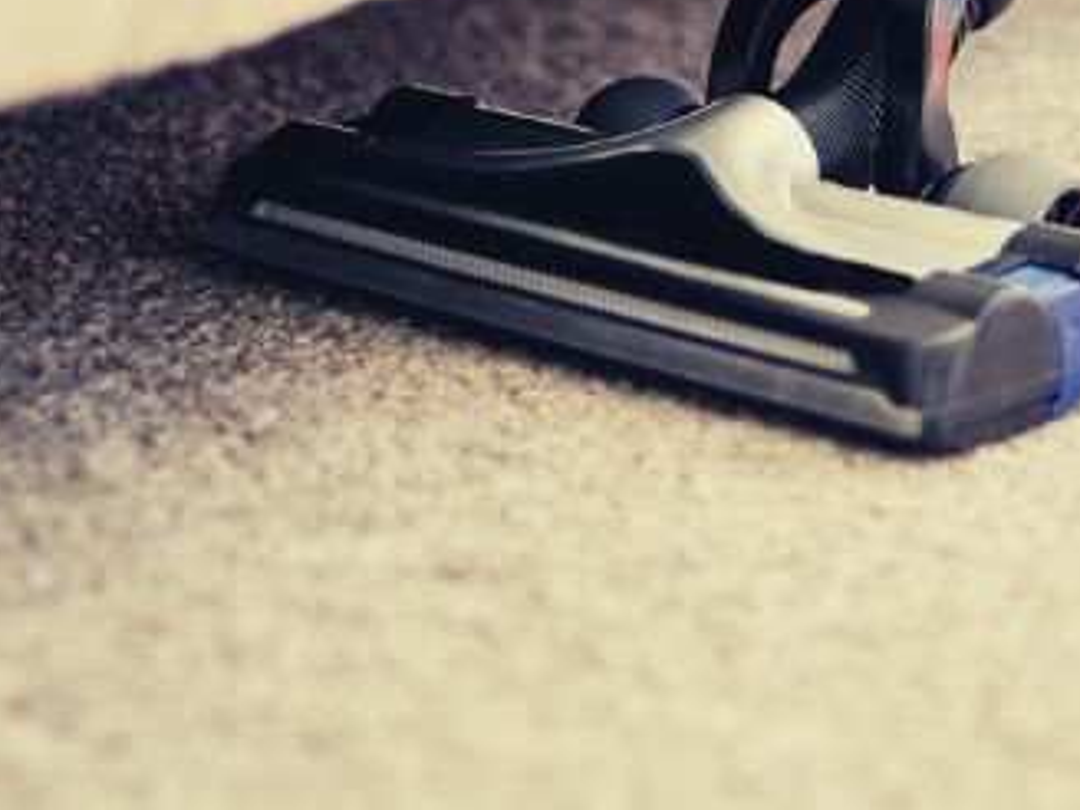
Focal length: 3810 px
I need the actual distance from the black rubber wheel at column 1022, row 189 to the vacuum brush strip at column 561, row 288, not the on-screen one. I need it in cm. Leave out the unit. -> 13.2
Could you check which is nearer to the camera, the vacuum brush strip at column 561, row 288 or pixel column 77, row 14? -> pixel column 77, row 14
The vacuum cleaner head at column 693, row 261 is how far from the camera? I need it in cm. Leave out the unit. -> 96.6
